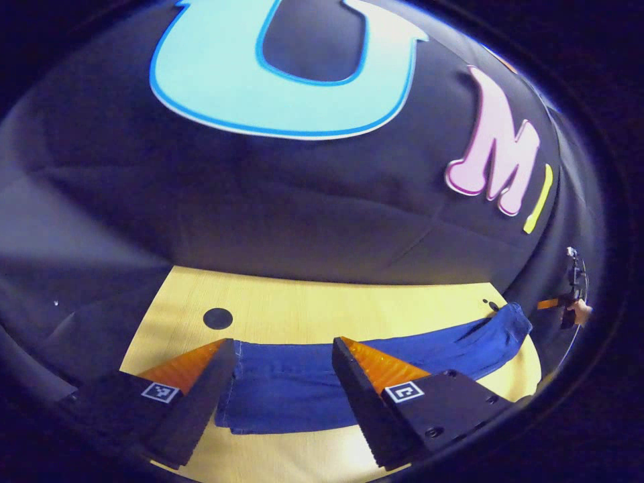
camera-to-pixel column 267, row 365 distance:
28.4 cm
more distant: pixel column 455, row 273 or pixel column 221, row 153:
pixel column 455, row 273
pixel column 196, row 94 distance to camera:
13.4 cm
camera-to-pixel column 353, row 367 distance:
10.1 cm
